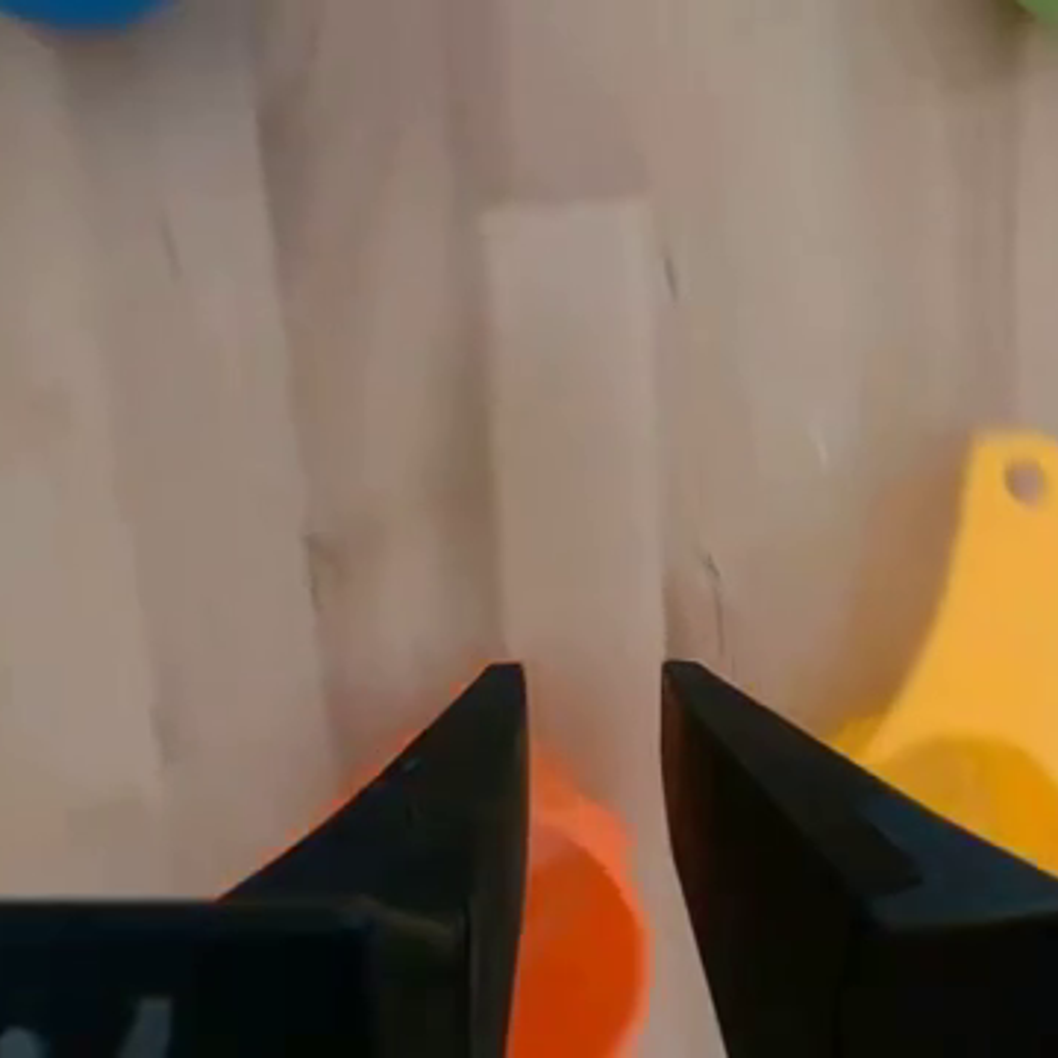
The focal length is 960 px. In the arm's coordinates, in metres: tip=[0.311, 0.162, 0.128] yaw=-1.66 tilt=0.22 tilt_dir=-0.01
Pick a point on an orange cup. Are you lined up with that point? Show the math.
Orange cup: at (574, 912)
Going straight down, the gripper lands at: (559, 531)
Error right in the image: about 0.005 m
Error up in the image: about -0.096 m
Image right, in the arm's axes = (cos(yaw), sin(yaw)) = (cos(-1.66), sin(-1.66)) = (-0.089, -0.996)
Image up, in the arm's axes = (-sin(yaw), cos(yaw)) = (0.996, -0.089)
Move = error right * image right + error up * image up = 0.005 * (-0.089, -0.996) + (-0.096) * (0.996, -0.089) = (-0.096, 0.004) m
Target = tip + move = (0.311, 0.162) + (-0.096, 0.004) = (0.215, 0.166) m
Distance to move = sqrt((-0.096)^2 + 0.004^2) = 0.096 m
Lined up (within 0.02 m)? 0.096 >= 0.02, so no
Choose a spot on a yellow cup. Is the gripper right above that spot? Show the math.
Yellow cup: at (985, 733)
Going straight down, the gripper lands at: (559, 531)
Error right in the image: about 0.101 m
Error up in the image: about -0.044 m
Image right, in the arm's axes = (cos(yaw), sin(yaw)) = (cos(-1.66), sin(-1.66)) = (-0.089, -0.996)
Image up, in the arm's axes = (-sin(yaw), cos(yaw)) = (0.996, -0.089)
Move = error right * image right + error up * image up = 0.101 * (-0.089, -0.996) + (-0.044) * (0.996, -0.089) = (-0.053, -0.097) m
Target = tip + move = (0.311, 0.162) + (-0.053, -0.097) = (0.258, 0.065) m
Distance to move = sqrt((-0.053)^2 + (-0.097)^2) = 0.111 m
Lined up (within 0.02 m)? 0.111 >= 0.02, so no
